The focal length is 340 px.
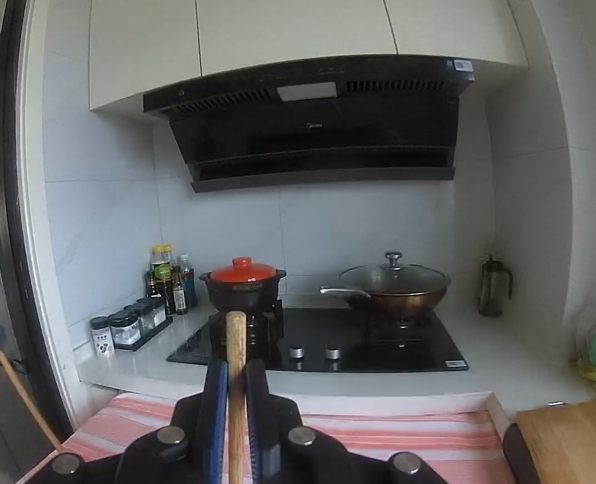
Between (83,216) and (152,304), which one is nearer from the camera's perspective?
(83,216)

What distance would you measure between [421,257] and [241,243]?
0.653 m

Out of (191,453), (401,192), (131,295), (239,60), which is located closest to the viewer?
(191,453)

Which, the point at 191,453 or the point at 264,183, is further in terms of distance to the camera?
the point at 264,183

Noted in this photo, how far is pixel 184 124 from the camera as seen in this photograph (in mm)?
993

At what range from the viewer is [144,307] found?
3.145 ft

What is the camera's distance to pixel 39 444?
0.766m

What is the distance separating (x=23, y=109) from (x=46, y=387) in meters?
0.767

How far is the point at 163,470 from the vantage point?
60mm

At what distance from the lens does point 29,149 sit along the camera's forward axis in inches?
24.42

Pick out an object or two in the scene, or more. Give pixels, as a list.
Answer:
- wooden cutting board (585, 471)

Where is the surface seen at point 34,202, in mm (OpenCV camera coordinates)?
(-626, -114, 642)

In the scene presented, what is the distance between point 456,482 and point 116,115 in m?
1.336

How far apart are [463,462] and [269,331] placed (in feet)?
2.062

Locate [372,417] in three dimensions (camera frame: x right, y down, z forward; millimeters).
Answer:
(169, 354, 630)

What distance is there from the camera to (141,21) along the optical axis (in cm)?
79.2

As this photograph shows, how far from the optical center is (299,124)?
98.9cm

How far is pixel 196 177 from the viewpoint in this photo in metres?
1.137
